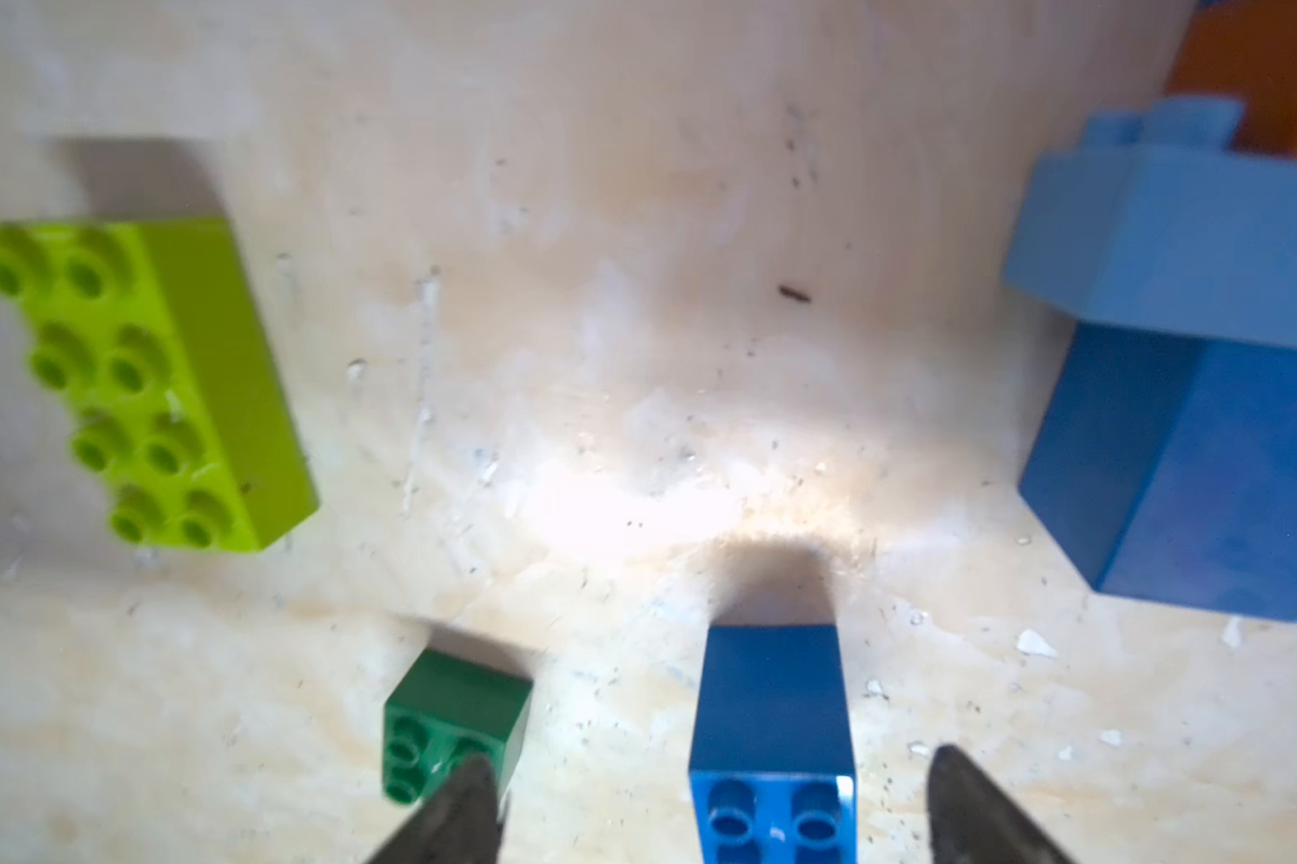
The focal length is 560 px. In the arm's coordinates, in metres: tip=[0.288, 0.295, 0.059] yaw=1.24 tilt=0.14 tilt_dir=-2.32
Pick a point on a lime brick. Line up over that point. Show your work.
Lime brick: at (149, 352)
Going straight down, the gripper lands at: (739, 606)
Offset right in the picture ≈ -0.107 m
Offset up in the picture ≈ 0.060 m
Picture right, in the arm's axes = (cos(yaw), sin(yaw)) = (cos(1.24), sin(1.24)) = (0.325, 0.946)
Picture up, in the arm's axes = (-sin(yaw), cos(yaw)) = (-0.946, 0.325)
Move = offset right * picture right + offset up * picture up = -0.107 * (0.325, 0.946) + 0.060 * (-0.946, 0.325) = (-0.092, -0.082) m
New position = tip + move = (0.288, 0.295) + (-0.092, -0.082) = (0.196, 0.213) m
Distance to move = sqrt((-0.092)^2 + (-0.082)^2) = 0.123 m
Already lined up (within 0.02 m)? 0.123 >= 0.02, so no
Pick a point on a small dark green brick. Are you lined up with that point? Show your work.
Small dark green brick: at (454, 709)
Going straight down, the gripper lands at: (739, 606)
Offset right in the picture ≈ -0.070 m
Offset up in the picture ≈ -0.026 m
Picture right, in the arm's axes = (cos(yaw), sin(yaw)) = (cos(1.24), sin(1.24)) = (0.325, 0.946)
Picture up, in the arm's axes = (-sin(yaw), cos(yaw)) = (-0.946, 0.325)
Move = offset right * picture right + offset up * picture up = -0.070 * (0.325, 0.946) + (-0.026) * (-0.946, 0.325) = (0.002, -0.075) m
New position = tip + move = (0.288, 0.295) + (0.002, -0.075) = (0.290, 0.220) m
Distance to move = sqrt(0.002^2 + (-0.075)^2) = 0.075 m
Lined up (within 0.02 m)? 0.075 >= 0.02, so no
